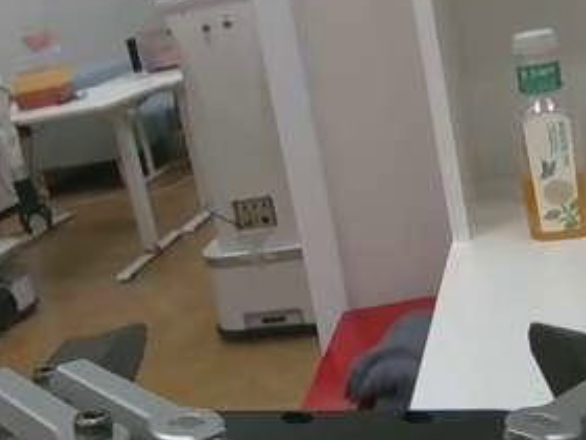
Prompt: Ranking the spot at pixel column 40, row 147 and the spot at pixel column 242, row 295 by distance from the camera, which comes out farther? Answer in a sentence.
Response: Ranking the spot at pixel column 40, row 147 and the spot at pixel column 242, row 295 by depth, the farther comes out as the spot at pixel column 40, row 147.

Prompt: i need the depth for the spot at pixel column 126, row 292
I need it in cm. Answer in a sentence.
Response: The spot at pixel column 126, row 292 lies at roughly 320 cm from the camera.

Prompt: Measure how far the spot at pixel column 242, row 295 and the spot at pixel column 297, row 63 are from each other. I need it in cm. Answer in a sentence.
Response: A string stretched from the spot at pixel column 242, row 295 to the spot at pixel column 297, row 63 would measure 150 cm.

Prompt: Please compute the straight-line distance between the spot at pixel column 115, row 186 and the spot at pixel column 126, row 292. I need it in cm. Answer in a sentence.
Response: The spot at pixel column 115, row 186 and the spot at pixel column 126, row 292 sit about 195 cm from each other.

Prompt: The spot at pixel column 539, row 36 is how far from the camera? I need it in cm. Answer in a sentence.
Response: The depth of the spot at pixel column 539, row 36 is 76 cm.

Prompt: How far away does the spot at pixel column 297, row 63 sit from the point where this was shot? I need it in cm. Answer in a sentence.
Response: Along the camera's viewing axis, the spot at pixel column 297, row 63 is 108 cm out.

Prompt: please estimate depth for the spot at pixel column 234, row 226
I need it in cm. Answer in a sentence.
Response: Relative to the camera, the spot at pixel column 234, row 226 sits at a depth of 250 cm.

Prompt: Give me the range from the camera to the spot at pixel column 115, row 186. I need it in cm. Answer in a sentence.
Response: The spot at pixel column 115, row 186 has a depth from the camera of 504 cm.

